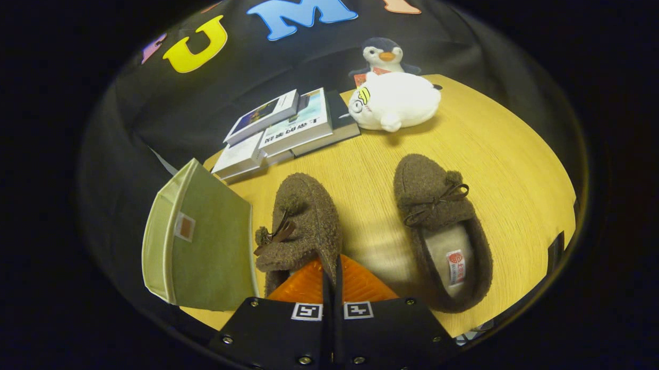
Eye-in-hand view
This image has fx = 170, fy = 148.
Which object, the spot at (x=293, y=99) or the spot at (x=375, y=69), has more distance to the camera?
The spot at (x=293, y=99).
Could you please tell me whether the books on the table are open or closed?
The books are closed.
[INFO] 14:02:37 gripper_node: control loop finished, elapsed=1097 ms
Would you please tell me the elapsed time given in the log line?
1097 ms
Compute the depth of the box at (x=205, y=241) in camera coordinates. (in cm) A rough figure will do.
19 cm.
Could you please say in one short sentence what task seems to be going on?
The gripper seems to be picking up or placing a brown fuzzy shoe on the table.
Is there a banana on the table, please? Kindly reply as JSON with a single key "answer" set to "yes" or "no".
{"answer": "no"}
